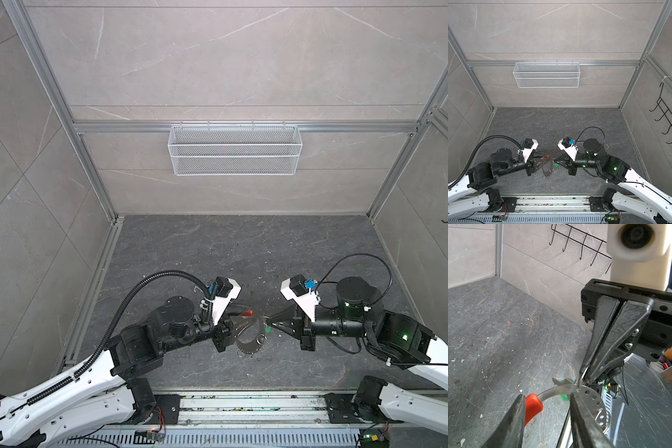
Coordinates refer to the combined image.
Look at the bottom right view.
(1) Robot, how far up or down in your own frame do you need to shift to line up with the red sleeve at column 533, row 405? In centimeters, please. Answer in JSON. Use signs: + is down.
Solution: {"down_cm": 1.1}
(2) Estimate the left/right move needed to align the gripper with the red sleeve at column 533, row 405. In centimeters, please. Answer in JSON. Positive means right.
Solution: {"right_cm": -1.1}
